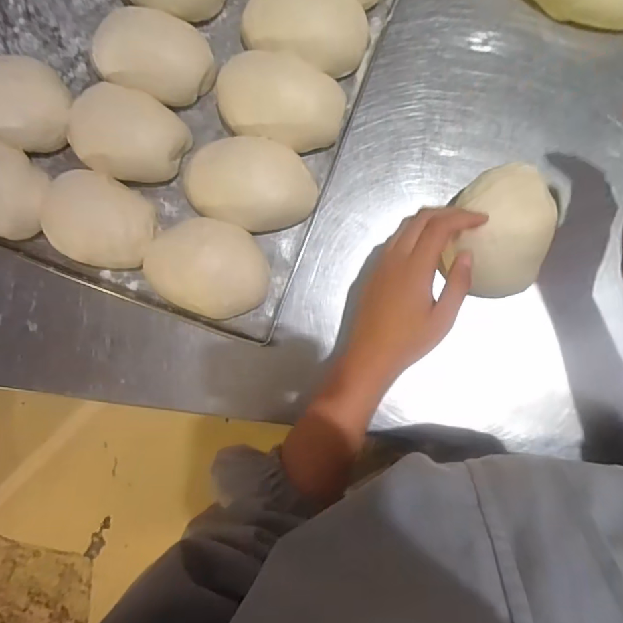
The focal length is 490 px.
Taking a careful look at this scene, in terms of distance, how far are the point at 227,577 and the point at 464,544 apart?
0.153 meters

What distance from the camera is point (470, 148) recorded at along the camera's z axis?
50.3cm

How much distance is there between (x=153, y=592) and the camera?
0.295 m

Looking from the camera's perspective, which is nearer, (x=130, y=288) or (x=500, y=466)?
(x=500, y=466)

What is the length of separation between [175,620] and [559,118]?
0.547 meters

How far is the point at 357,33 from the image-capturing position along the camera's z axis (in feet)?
1.592

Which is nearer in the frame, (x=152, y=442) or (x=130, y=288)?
(x=130, y=288)

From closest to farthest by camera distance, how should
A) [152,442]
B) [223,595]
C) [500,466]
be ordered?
1. [500,466]
2. [223,595]
3. [152,442]

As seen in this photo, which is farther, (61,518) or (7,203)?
(61,518)

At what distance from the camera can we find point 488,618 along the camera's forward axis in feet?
0.646

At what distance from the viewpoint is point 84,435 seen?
150.5cm

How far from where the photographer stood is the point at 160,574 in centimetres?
30.2

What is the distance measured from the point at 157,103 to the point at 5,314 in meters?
0.288

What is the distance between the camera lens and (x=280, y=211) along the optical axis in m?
0.488

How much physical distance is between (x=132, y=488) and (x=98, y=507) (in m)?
0.135

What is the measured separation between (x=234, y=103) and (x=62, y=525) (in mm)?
1472

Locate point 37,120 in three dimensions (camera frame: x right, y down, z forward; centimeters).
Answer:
(-28.2, -19.7, 51.0)

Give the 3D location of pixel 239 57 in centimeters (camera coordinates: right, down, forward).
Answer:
(-7.0, -24.8, 48.0)

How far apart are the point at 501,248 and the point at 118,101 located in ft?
1.331

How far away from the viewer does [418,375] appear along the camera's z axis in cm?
51.2

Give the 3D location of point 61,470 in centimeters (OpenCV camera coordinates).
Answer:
(-75.7, 48.1, 150.1)

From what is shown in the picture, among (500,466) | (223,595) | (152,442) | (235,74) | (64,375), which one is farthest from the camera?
(152,442)

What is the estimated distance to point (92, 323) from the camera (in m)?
0.540
